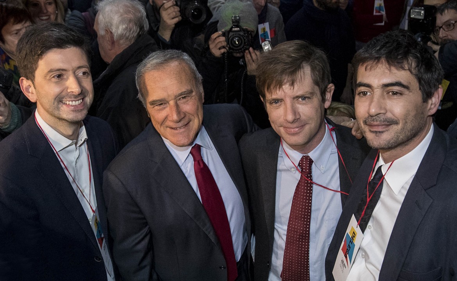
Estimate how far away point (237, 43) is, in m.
3.186
